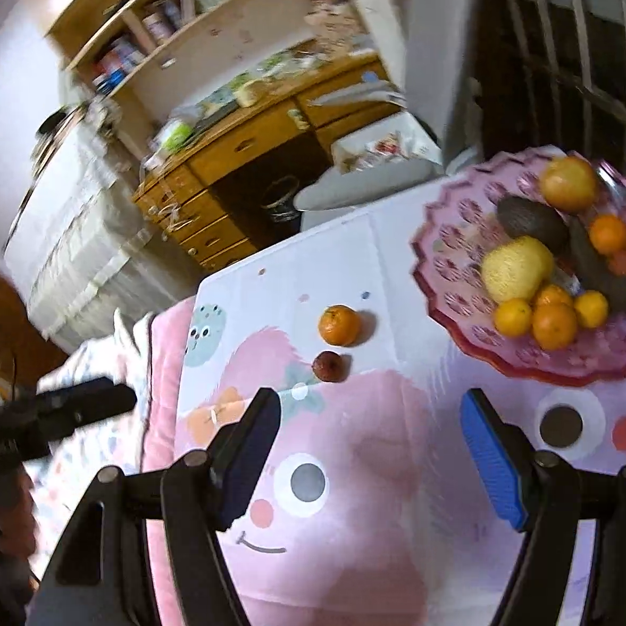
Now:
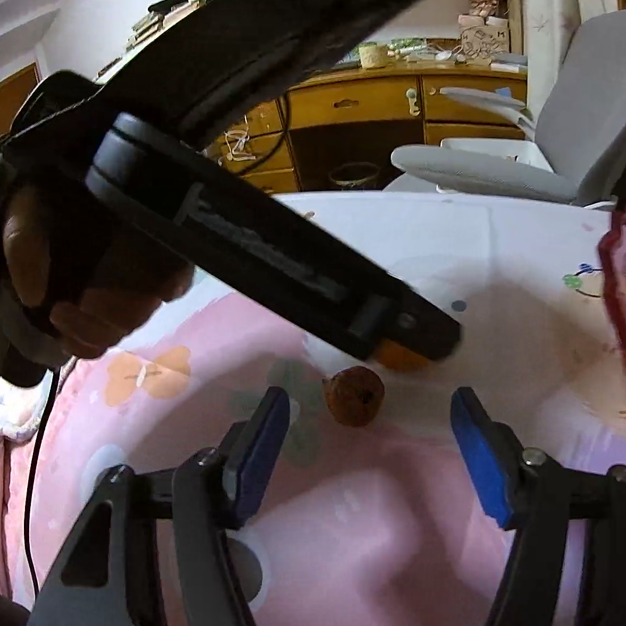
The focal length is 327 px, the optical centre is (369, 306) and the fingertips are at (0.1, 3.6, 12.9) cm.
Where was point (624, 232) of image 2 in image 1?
[435, 215]
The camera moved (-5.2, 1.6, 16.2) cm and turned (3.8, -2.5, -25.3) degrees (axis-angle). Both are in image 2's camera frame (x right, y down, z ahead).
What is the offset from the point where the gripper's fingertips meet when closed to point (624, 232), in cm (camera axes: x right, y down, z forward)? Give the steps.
Match in image 1: (435, 215)
Lens distortion: too large to triangulate
Depth by eye ≈ 16.2 cm
Right of the camera ≈ 16.8 cm
Down from the camera ≈ -4.8 cm
From the fingertips = (right, down, depth) - fingertips = (16.8, -4.8, 16.2) - (0.1, 3.6, 12.9) = (16.7, -8.4, 3.3) cm
Between the fingers? no
